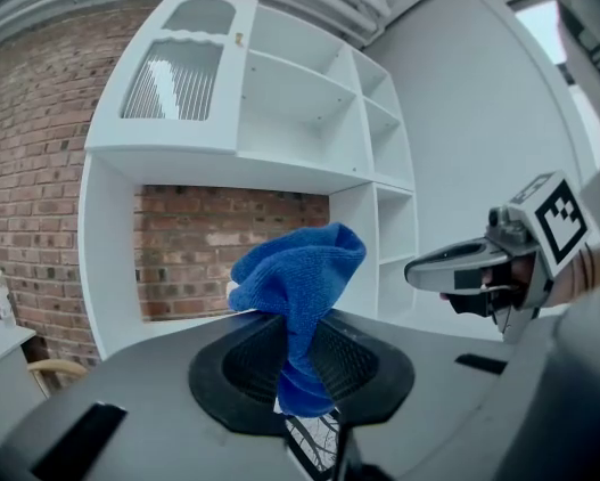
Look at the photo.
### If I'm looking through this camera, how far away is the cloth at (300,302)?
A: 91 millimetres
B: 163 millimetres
A

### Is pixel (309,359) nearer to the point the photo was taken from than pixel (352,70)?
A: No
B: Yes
B

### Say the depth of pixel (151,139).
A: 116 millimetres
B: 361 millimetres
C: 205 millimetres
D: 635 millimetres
C

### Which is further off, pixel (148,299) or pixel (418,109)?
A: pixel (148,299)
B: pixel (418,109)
B

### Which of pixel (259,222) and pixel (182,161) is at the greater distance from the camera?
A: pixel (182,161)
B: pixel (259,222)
B

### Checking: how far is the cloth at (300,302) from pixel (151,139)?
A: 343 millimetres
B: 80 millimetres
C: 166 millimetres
A

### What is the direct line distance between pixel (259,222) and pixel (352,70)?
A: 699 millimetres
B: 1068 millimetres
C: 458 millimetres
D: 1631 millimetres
A

